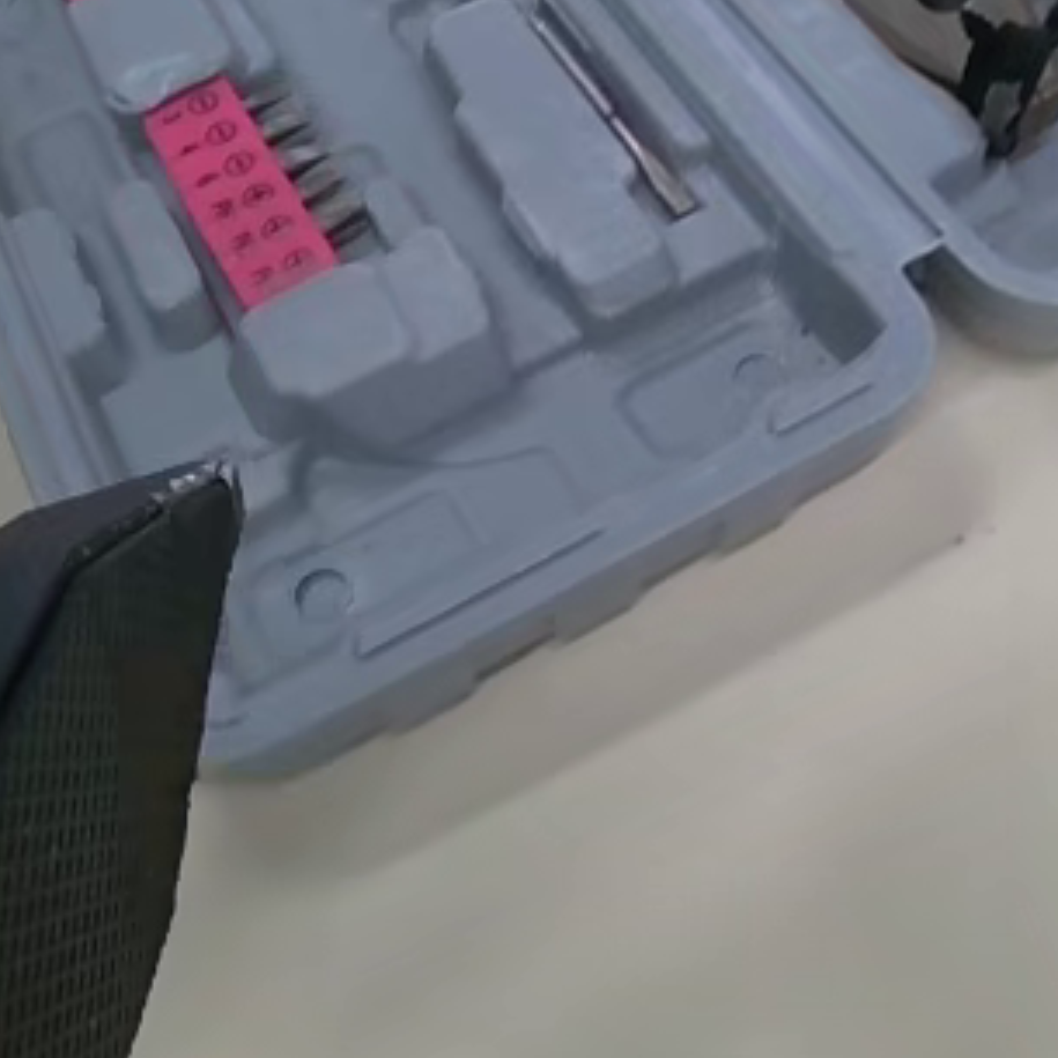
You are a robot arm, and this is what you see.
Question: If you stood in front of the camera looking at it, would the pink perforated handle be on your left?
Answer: no

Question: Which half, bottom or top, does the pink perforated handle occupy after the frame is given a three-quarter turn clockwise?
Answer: bottom

